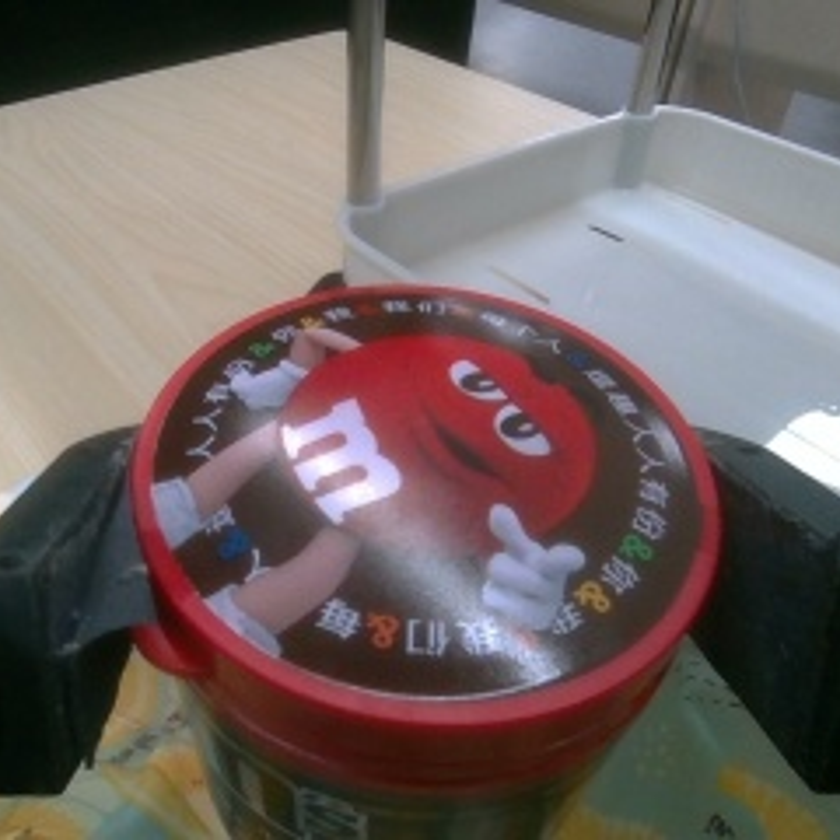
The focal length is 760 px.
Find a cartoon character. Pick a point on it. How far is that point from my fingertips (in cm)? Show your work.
Where the fingertips would meet: at (398, 464), depth ≈ 11.2 cm
Cartoon character: at (435, 446), depth ≈ 8.2 cm
Ahead = object depth − fingertip depth = 8.2 − 11.2 = -3.0 cm
Right of the fingertips ≈ 0.2 cm
Down from the fingertips ≈ -0.4 cm
Total distance = √(ahead² + right² + down²) = √((-3.0)² + 0.2² + (-0.4)²) = 3.0 cm
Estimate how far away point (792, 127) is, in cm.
215.5
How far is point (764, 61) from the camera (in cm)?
153.4
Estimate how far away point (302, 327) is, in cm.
9.7
